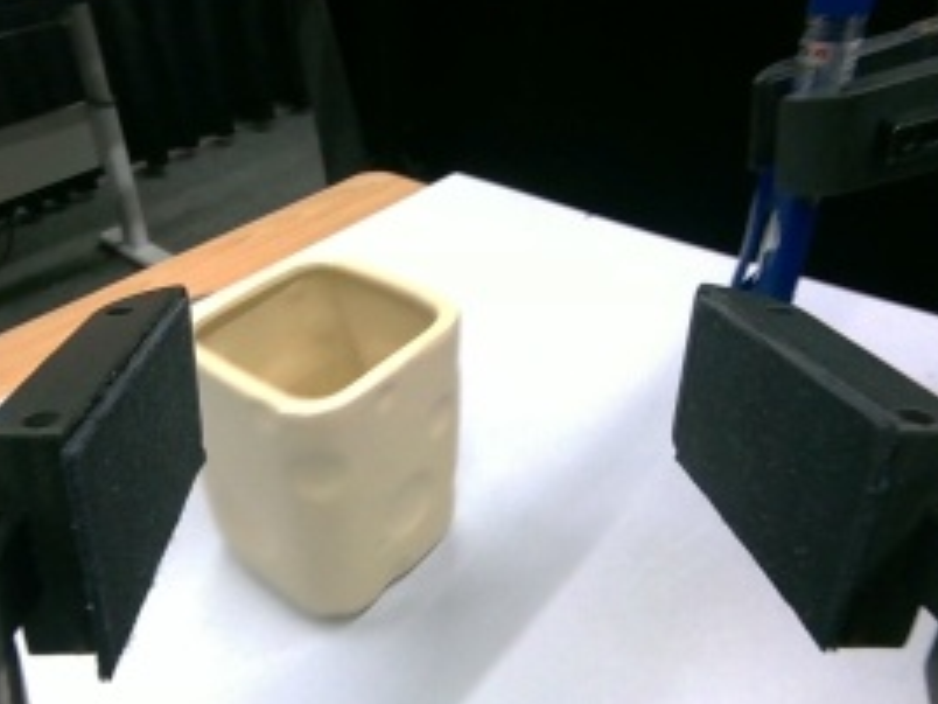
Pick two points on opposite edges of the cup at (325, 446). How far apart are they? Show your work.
Physical size ≈ 13.5 cm
Edges: (321, 618), (330, 261)
Size in the image = √((330 − 321)² + (618 − 261)²) = 357 px
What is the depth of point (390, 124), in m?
1.440
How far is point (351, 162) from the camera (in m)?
1.518
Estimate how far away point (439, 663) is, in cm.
27.4
